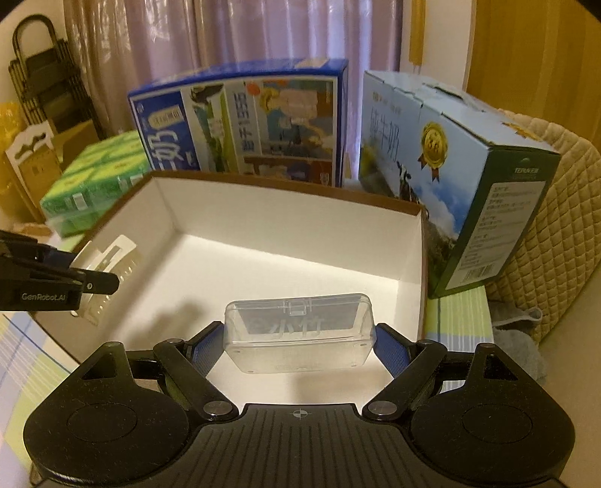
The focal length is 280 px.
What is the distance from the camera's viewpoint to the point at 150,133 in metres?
0.319

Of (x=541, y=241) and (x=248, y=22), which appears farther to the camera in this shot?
(x=248, y=22)

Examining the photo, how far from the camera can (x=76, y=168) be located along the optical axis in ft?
1.389

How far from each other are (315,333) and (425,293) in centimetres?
10.9

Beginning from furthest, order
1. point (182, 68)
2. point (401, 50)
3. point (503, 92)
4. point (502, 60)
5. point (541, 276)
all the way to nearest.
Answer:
1. point (182, 68)
2. point (401, 50)
3. point (541, 276)
4. point (503, 92)
5. point (502, 60)

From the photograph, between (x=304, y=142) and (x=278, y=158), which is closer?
(x=304, y=142)

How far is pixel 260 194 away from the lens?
303 millimetres

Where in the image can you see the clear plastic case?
(301, 330)

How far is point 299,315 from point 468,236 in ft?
0.661

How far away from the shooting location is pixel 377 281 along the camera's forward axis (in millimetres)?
335

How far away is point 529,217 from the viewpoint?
0.235 m

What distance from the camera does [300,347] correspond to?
123 millimetres

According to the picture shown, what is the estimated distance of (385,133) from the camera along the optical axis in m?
0.338

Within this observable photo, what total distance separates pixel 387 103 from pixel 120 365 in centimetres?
37.1

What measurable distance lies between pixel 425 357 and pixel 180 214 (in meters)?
0.375

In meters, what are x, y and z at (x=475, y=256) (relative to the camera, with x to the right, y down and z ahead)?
(0.192, -0.004, 0.264)

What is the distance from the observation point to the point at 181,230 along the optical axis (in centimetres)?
40.4

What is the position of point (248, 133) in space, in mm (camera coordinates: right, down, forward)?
(-59, -147, 300)
